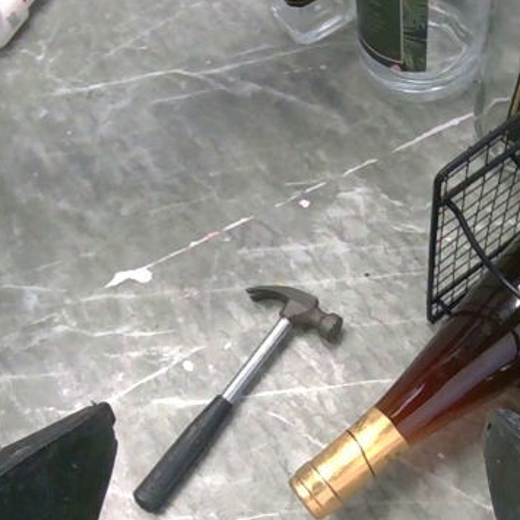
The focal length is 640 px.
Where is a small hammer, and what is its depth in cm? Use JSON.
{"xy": [301, 314], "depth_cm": 40.6}
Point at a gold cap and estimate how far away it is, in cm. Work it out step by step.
Pixel: (370, 443)
Edge pixels: (301, 502), (394, 425)
Size in the image = √((394 - 301)² + (502 - 425)²) = 121 px
Physical size ≈ 6.2 cm
Distance from the camera = focal length × physical size / size in the image = 640 × 6.2 / 121 = 32.8 cm
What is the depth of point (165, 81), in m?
0.516
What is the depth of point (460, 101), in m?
0.476
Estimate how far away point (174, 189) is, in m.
0.474
